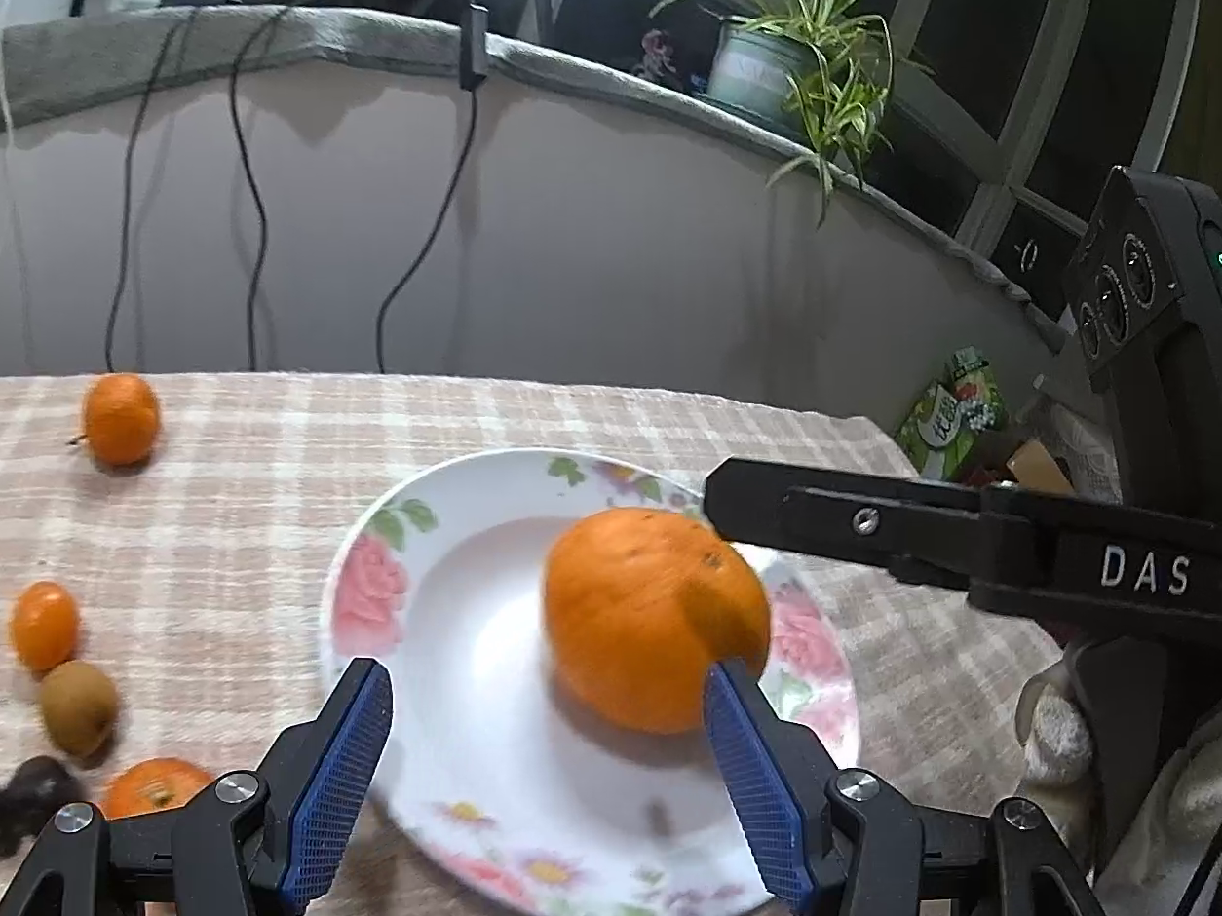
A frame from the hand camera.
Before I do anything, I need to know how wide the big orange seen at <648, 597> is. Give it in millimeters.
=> 64mm.
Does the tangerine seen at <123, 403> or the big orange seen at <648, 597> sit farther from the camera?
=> The tangerine.
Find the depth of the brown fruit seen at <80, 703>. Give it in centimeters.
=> 12.0cm.
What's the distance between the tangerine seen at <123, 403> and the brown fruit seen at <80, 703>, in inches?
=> 4.9in.
